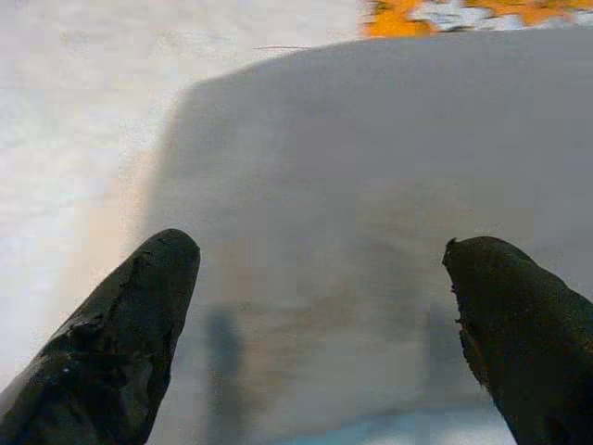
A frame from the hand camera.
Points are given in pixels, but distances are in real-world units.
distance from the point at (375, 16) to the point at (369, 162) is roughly 22.3 inches
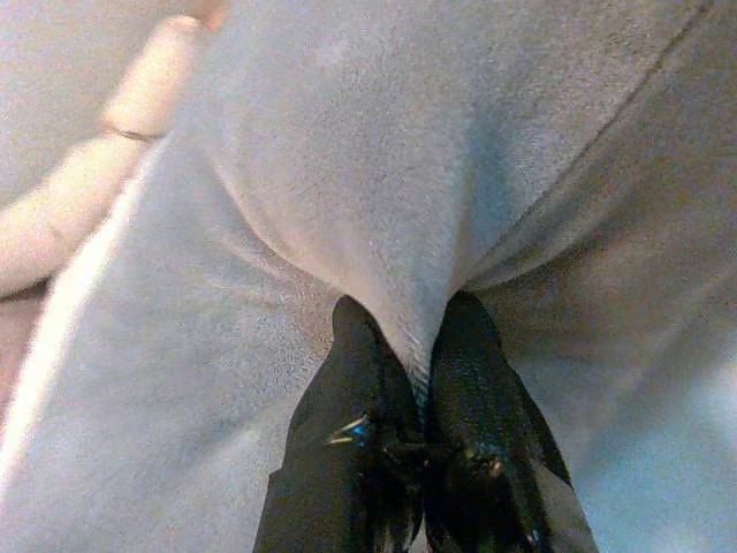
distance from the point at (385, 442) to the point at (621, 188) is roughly 2.3 inches
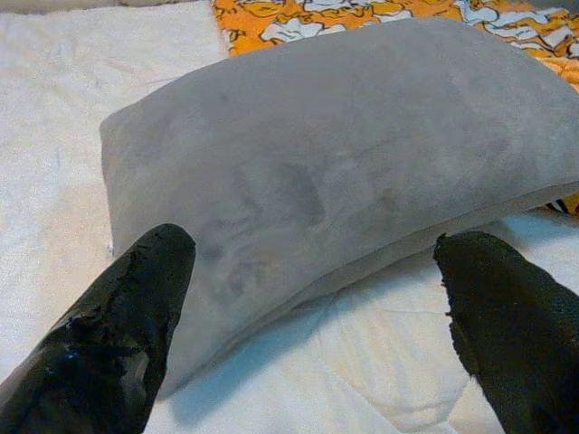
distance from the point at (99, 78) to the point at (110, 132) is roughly 15.2 inches
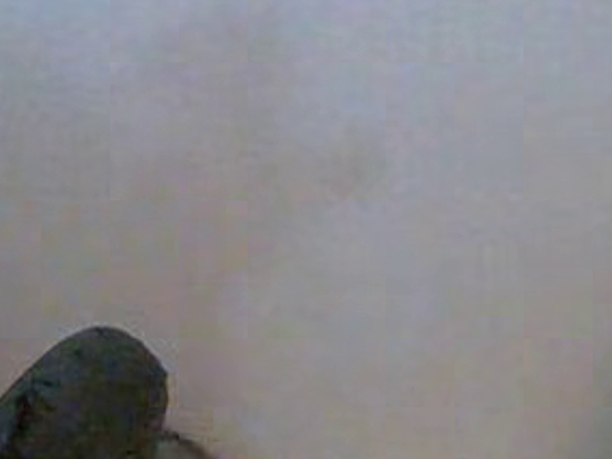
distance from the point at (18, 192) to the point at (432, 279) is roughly 9.8 inches
